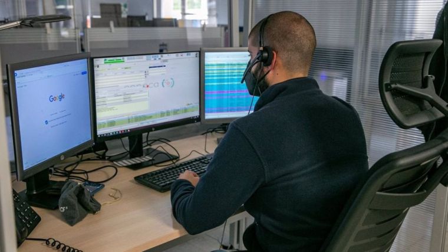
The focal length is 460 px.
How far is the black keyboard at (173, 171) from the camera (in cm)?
184.2
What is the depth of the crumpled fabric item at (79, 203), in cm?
149.5
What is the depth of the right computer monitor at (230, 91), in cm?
233.6
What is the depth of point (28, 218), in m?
1.405
